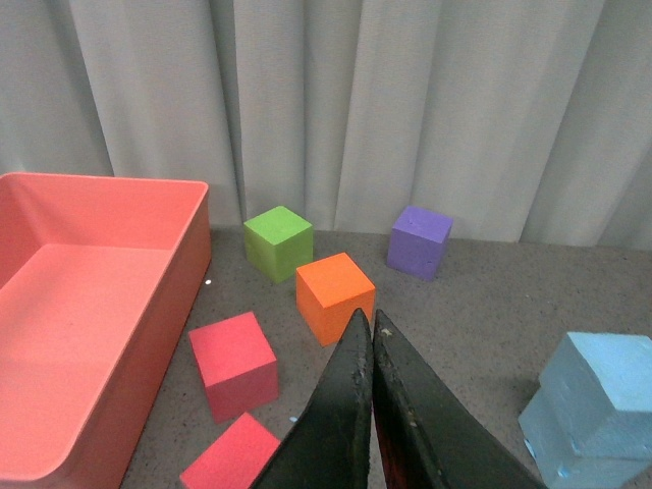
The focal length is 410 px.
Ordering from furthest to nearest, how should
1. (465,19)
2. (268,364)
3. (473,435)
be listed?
(465,19) > (268,364) > (473,435)

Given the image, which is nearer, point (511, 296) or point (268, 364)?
point (268, 364)

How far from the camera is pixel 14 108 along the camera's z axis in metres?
0.486

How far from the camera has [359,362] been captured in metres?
0.078

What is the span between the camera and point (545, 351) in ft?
1.397

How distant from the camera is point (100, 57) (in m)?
0.454

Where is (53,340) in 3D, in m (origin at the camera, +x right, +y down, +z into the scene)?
(-0.274, 0.091, 0.406)

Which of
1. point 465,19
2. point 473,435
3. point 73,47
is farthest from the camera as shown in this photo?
point 73,47

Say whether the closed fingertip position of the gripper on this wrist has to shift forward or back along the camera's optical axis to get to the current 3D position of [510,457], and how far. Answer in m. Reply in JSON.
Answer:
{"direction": "back", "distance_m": 0.043}

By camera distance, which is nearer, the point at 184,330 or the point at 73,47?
the point at 184,330

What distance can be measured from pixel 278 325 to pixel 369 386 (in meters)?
0.374

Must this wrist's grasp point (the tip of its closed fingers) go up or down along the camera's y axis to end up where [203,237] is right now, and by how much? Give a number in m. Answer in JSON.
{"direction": "up", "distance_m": 0.033}

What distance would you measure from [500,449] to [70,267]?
55.2cm

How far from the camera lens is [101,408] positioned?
0.830 ft

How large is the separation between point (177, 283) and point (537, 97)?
433mm

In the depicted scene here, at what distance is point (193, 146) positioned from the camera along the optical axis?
512 millimetres

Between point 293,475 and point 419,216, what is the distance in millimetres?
474

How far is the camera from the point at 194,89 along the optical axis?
46.9 centimetres

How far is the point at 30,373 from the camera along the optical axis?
14.73 inches

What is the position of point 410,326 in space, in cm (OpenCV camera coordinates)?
(9.3, 8.4, 44.7)

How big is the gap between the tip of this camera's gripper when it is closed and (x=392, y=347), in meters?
0.020

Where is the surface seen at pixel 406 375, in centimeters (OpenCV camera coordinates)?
(1.5, 2.3, 7.5)

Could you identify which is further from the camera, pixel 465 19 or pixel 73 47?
pixel 73 47

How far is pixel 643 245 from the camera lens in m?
0.587

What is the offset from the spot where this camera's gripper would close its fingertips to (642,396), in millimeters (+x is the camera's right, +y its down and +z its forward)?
(183, 71, 145)

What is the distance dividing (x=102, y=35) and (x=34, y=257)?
0.282 m

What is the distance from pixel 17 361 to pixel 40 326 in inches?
1.75
